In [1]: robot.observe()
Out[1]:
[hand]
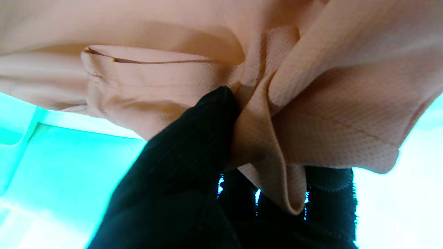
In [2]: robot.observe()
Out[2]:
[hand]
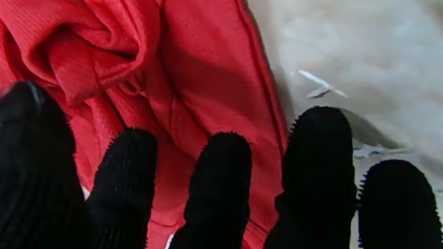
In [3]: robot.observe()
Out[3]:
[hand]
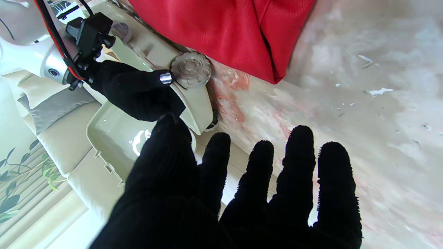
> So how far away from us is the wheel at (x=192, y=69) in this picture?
269 mm
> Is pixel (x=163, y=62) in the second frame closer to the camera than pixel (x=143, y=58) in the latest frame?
yes
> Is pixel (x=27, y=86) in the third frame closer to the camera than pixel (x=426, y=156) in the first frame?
no
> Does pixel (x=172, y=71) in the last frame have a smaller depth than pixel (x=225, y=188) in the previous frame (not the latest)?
no
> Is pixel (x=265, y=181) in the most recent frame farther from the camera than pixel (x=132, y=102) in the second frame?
no
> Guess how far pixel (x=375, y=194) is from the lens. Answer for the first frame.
305 mm
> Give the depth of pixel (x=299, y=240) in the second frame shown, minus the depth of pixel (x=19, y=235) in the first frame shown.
-302 mm
